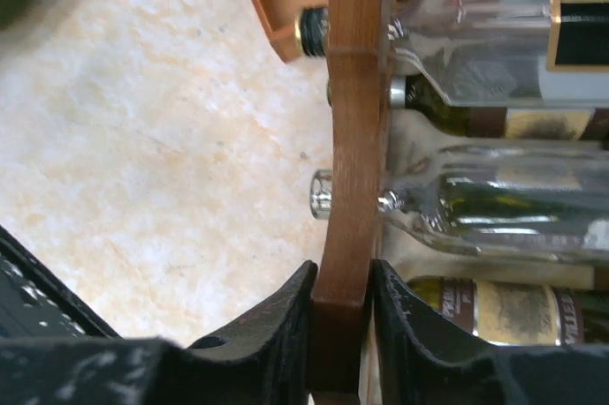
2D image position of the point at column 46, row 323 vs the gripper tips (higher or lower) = lower
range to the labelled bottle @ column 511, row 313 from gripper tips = 17.6 cm
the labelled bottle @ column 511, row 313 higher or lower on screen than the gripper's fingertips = lower
